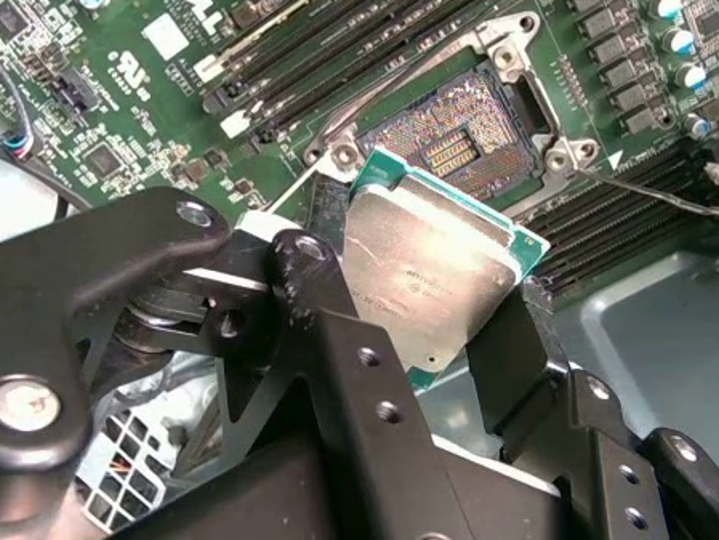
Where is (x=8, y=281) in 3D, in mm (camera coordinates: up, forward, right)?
(-1, 77, -42)

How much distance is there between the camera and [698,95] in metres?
0.243

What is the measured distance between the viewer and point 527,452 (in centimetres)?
10.5

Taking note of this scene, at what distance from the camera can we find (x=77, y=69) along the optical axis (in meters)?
0.245

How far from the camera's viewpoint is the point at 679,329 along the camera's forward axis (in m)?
0.245

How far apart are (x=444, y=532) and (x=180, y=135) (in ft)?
0.727

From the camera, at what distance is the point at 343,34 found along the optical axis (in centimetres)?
23.4

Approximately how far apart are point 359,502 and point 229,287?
0.053 metres

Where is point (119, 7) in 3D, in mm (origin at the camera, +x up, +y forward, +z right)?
(95, 235, -87)

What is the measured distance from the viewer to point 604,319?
0.274m

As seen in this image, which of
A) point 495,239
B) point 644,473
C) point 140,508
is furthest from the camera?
point 140,508

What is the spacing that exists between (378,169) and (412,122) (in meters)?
0.116

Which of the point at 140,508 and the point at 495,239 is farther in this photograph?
the point at 140,508

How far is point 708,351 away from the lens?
0.228m

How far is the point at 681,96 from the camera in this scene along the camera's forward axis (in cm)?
24.4

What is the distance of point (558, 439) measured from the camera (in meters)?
0.103

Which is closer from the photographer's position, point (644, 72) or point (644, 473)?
point (644, 473)

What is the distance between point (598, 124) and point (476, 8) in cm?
6.7

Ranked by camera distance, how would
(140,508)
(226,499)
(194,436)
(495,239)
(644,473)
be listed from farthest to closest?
(194,436) > (140,508) > (495,239) > (644,473) > (226,499)

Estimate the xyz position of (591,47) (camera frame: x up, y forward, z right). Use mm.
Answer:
(83, 235, 87)

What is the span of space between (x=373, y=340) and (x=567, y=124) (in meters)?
0.188

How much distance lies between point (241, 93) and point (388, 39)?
0.058m

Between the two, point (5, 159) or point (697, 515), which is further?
point (5, 159)
